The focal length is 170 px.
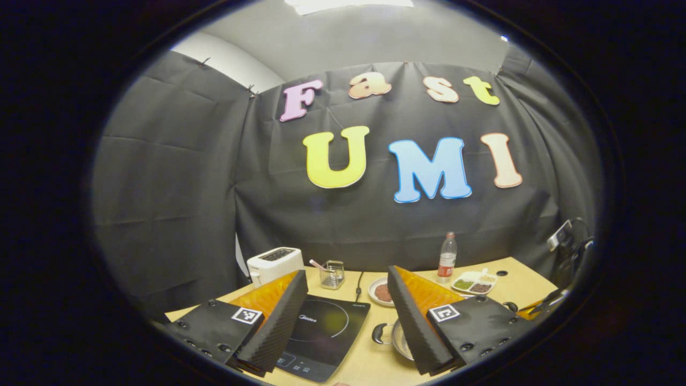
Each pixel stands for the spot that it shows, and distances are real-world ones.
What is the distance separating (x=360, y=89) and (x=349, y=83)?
11.0 centimetres

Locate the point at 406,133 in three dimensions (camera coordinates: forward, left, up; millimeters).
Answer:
(740, -306, 341)

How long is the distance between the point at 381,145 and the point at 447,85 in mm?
675

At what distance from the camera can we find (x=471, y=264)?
0.580m

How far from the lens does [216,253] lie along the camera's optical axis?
2.385ft

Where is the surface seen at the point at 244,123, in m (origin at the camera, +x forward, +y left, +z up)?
(1.037, 0.751, 0.630)

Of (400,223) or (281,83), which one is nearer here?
(400,223)

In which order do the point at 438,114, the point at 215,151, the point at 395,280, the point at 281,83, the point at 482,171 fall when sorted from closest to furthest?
the point at 395,280, the point at 482,171, the point at 438,114, the point at 215,151, the point at 281,83

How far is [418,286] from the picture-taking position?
10.1 cm

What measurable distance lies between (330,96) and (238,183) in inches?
33.24

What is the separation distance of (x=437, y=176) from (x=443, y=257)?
0.400m

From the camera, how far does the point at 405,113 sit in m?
0.747

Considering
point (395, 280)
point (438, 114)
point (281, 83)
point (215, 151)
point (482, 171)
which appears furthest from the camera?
point (281, 83)

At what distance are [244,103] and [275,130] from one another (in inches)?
21.05

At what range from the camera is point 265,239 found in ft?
3.009

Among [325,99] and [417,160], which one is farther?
[325,99]

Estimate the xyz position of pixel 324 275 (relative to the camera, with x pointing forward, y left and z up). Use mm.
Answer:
(626, 77, -369)

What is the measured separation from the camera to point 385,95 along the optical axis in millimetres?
785

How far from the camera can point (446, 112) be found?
0.684 m

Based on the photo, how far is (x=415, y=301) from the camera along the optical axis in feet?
0.271

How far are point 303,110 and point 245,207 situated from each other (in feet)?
2.482

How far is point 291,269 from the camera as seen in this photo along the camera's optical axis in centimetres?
59.3
